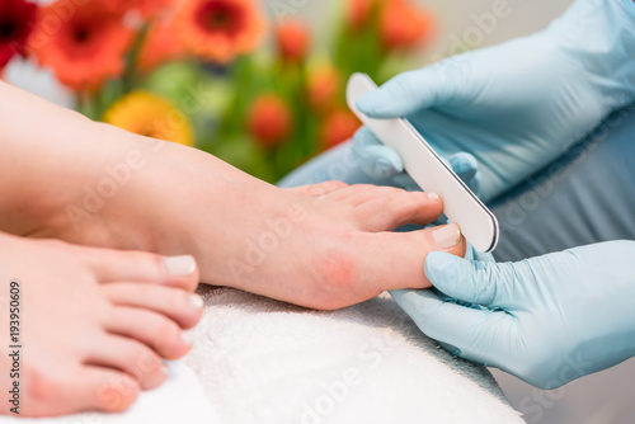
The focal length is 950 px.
A gripper closing on the nail file seen at (429, 170) needs an opening of about 1.7 centimetres.
